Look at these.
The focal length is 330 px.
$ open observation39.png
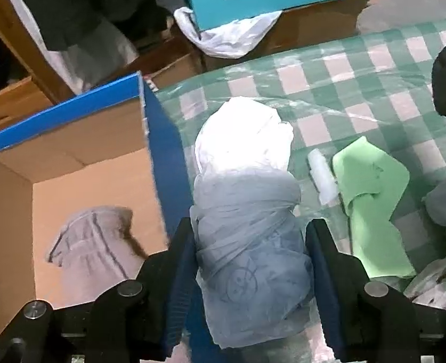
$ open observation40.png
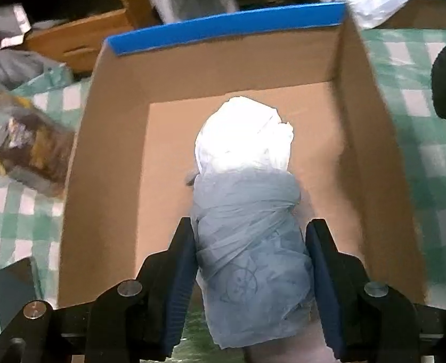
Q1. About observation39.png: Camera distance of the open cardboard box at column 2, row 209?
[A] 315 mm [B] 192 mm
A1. A

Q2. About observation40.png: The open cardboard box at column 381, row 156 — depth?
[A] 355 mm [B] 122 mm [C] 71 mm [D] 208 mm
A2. D

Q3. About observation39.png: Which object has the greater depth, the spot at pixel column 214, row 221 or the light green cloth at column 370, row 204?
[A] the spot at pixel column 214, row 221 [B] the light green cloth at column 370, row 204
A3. B

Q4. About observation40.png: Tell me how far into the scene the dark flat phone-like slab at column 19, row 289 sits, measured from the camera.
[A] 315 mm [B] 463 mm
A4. A

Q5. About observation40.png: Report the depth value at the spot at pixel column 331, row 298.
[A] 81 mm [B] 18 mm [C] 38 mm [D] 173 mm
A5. A

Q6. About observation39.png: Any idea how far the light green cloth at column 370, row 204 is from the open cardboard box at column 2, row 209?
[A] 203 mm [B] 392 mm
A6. B

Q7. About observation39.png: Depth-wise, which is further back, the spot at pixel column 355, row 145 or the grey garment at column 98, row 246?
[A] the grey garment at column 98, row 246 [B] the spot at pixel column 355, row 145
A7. B

